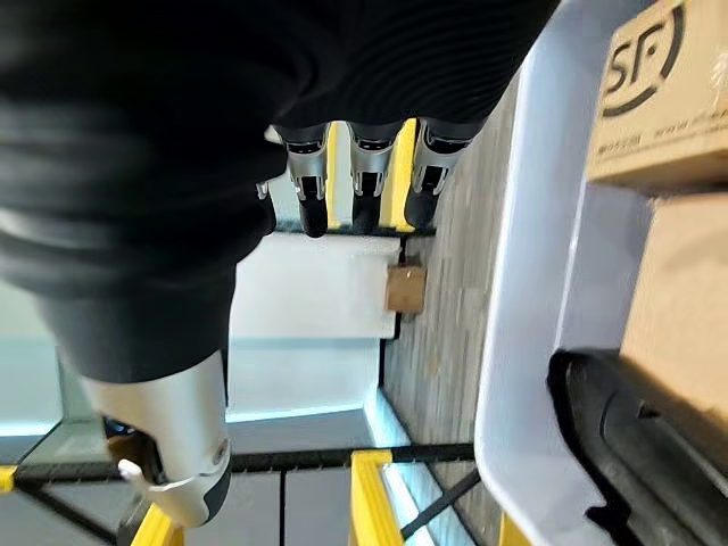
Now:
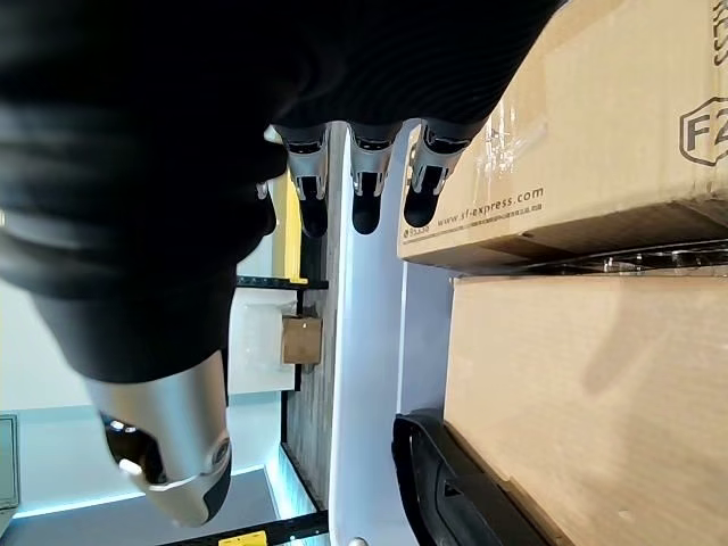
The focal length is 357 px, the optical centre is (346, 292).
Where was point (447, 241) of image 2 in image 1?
[668, 153]
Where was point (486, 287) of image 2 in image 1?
[703, 208]
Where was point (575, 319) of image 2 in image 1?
out of view
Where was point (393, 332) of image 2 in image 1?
[560, 264]
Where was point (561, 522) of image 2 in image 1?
out of view
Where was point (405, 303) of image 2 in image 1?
[577, 233]
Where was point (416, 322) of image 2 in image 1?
[588, 255]
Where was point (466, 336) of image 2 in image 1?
[666, 264]
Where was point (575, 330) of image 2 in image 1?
out of view
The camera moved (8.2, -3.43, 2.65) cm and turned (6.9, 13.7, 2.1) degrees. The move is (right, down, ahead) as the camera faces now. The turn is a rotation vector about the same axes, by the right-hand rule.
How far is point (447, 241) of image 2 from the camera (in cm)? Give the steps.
In image 1: (668, 153)
Lens distortion: small
Without the rotation = (668, 153) rotated by (-6.9, -13.7, -2.1) degrees = (527, 210)
Shift in x = 527 - 447 = 80 px
Pixels from centre = 527 - 346 = 181 px
Depth = (focal length * move right - pixels from centre * move ahead) / shift = (357 * 8.2 - 181 * 2.65) / 80 = (2927.4 - 479.65) / 80 = 2447.75 / 80 = 30.6 cm
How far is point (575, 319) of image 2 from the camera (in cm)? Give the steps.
In image 1: out of view, so can't triangulate
Depth: about 24.2 cm
